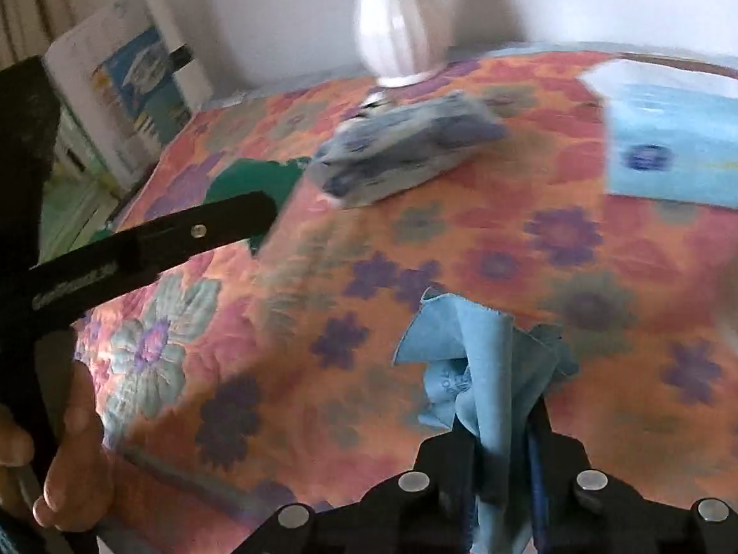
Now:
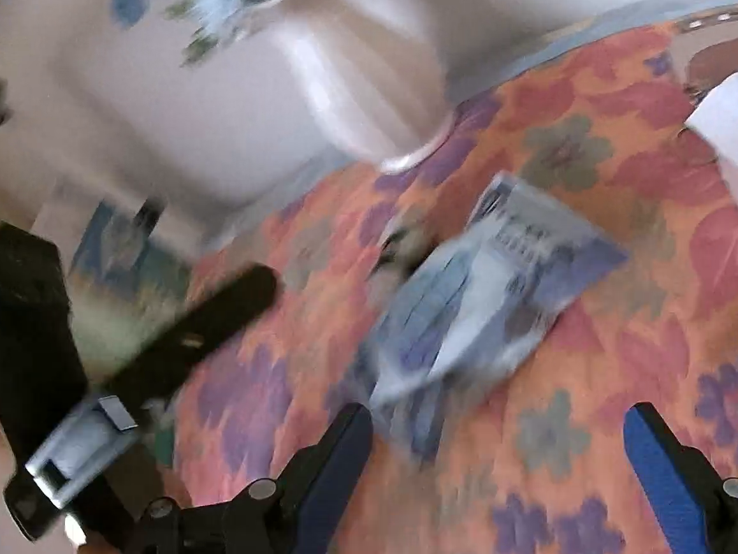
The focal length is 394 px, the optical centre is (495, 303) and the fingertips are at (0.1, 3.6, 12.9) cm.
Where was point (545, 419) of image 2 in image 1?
[420, 214]
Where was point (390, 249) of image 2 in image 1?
[363, 111]
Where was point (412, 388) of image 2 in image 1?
[348, 158]
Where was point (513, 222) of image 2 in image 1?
[451, 105]
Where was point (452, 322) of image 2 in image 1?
[388, 132]
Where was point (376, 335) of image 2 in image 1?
[330, 141]
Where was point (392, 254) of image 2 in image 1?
[363, 113]
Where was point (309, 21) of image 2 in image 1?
out of view
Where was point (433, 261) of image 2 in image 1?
[389, 111]
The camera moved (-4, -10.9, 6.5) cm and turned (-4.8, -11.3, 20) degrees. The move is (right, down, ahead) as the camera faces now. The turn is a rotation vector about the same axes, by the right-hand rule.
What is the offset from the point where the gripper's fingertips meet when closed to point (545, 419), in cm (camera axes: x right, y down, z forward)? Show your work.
Same point in image 1: (420, 214)
Lens distortion: small
With the camera's turn undone = (420, 214) rotated by (4.8, 11.3, -20) degrees = (465, 200)
Disparity in y = 200 - 419 = -219 px
Pixels from centre = 200 - 303 = -103 px
Depth = (focal length * move down - pixels from centre * move ahead) / disparity = (394 * (-10.9) - (-103) * 6.5) / (-219) = (-4294.6 - (-669.5)) / (-219) = -3625.1 / (-219) = 16.6 cm
Right of the camera ~ 2.2 cm
Down from the camera ~ 5.0 cm
From the fingertips = (right, down, depth) - fingertips = (2.2, 5.0, 16.6) - (0.1, 3.6, 12.9) = (2.1, 1.4, 3.7) cm
Is that point where the fingertips would close? no
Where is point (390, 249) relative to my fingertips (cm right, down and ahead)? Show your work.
Same point in image 1: (363, 111)
Lens distortion: too large to triangulate
Depth by eye ~ 21.0 cm
Right of the camera ~ -5.8 cm
Down from the camera ~ -3.0 cm
From the fingertips = (right, down, depth) - fingertips = (-5.8, -3.0, 21.0) - (0.1, 3.6, 12.9) = (-5.9, -6.6, 8.1) cm
Is that point where the fingertips would close? no
